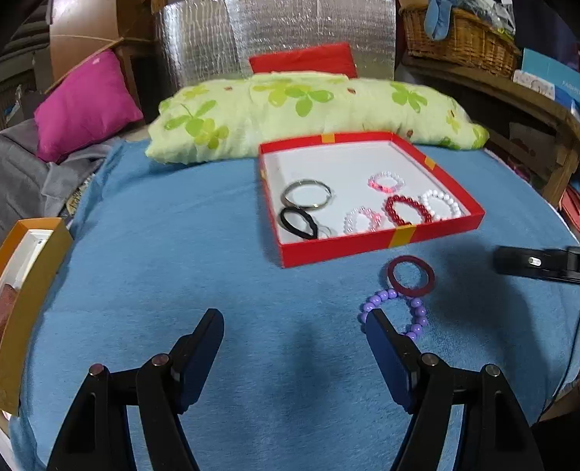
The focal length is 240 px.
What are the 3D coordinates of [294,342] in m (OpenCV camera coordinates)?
(0.003, 0.084, 0.174)

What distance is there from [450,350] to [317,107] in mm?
419

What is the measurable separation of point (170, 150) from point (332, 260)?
0.360 metres

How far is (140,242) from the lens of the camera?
28.2 cm

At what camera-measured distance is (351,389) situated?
0.142 m

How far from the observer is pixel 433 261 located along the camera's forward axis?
8.48 inches

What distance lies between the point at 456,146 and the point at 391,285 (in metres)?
0.468

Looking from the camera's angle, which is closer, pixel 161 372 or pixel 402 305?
pixel 161 372

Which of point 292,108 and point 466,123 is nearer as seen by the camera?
point 292,108

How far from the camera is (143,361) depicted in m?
0.162

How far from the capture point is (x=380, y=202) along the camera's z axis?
28.8 cm

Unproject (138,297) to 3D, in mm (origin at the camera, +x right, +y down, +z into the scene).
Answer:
(-167, 65, 214)

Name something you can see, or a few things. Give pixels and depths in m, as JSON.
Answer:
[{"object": "green flowered pillow", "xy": [293, 108], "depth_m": 0.391}]

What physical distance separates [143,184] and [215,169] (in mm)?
166

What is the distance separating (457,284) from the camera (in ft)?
0.627

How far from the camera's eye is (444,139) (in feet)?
1.391

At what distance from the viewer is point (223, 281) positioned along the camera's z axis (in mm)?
224

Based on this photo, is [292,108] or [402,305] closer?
[402,305]
